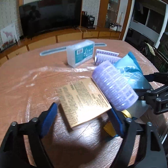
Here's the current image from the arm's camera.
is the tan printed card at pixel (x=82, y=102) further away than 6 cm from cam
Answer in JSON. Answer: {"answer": true}
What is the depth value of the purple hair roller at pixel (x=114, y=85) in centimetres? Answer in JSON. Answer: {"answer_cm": 9.9}
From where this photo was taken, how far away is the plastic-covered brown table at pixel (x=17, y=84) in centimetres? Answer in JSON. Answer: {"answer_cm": 15.3}
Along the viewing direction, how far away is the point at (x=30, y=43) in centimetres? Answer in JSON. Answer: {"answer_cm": 103.1}
